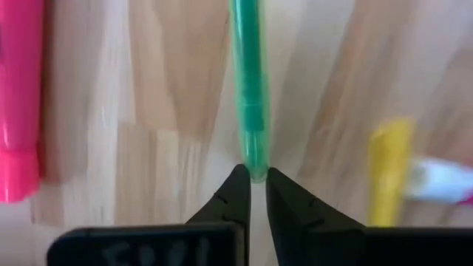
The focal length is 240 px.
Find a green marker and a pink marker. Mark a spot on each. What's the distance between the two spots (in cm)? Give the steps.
Green marker: pixel (250, 89), depth: about 10.1 cm
Pink marker: pixel (18, 103), depth: about 9.5 cm
Gap in the image plane: about 9.4 cm
Depth gap = 10.1 - 9.5 = 0.6 cm
Straight-line distance = sqrt(gap in the image plane^2 + depth gap^2) = sqrt(9.4^2 + 0.6^2) = 9.4 cm
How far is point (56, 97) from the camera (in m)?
0.104
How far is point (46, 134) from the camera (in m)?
0.111
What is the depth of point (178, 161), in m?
0.116
